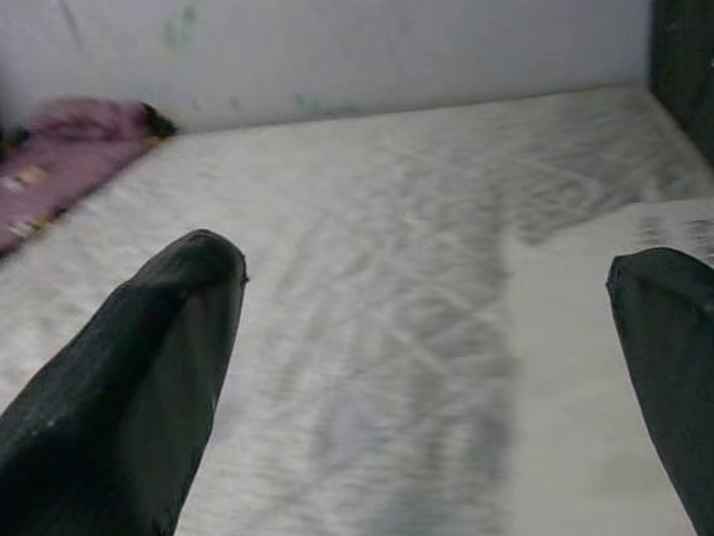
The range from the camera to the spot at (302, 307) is 78 cm.
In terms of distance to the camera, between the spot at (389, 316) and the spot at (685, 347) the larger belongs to the spot at (389, 316).
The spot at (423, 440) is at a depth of 56 cm.
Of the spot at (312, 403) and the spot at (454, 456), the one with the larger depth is the spot at (312, 403).
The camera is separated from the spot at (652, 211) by 56 cm.
